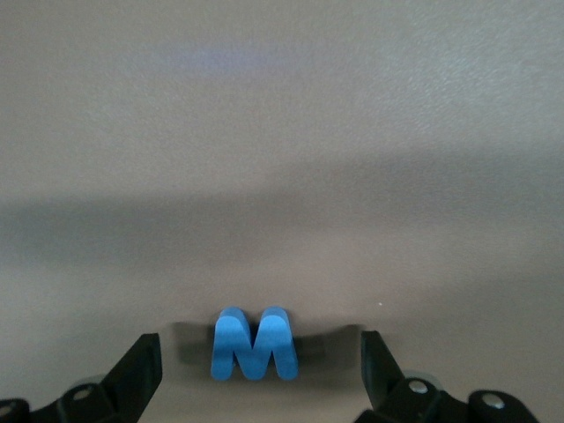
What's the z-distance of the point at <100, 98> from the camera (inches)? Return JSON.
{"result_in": 5.6}

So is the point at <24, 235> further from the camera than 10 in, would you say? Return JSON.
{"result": false}

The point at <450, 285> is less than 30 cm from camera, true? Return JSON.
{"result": true}

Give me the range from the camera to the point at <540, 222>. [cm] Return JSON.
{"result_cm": 14.2}

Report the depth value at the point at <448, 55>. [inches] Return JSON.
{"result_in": 5.2}

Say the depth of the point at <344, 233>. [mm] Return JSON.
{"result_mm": 147}

